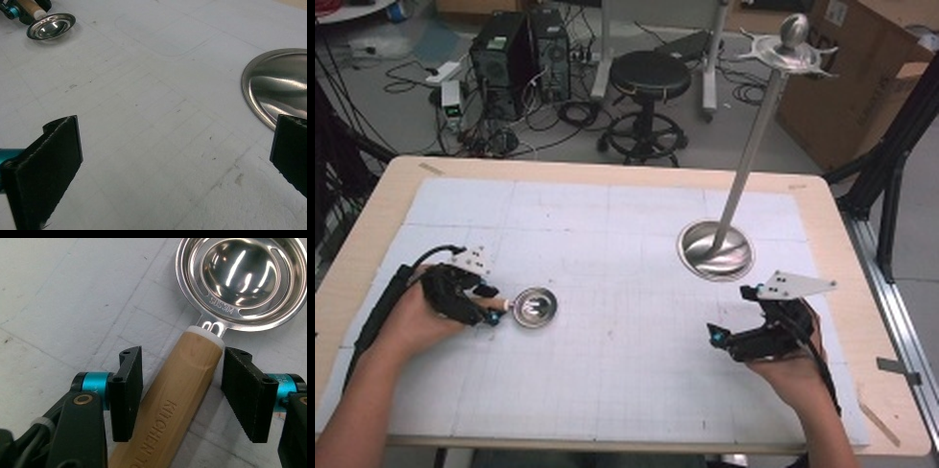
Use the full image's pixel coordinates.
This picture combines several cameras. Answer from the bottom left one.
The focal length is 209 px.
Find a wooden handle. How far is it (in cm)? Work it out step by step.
Position in the image: (171, 406)
Endpoints: (147, 393), (192, 418)
Apparent size = √((192 - 147)² + (418 - 393)²) = 51 px
Physical size ≈ 2.3 cm
Depth = focal length × physical size / apparent size = 209 × 2.3 / 51 = 9.4 cm
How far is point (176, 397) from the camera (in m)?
0.09
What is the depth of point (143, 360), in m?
0.11
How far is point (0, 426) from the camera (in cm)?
10.4
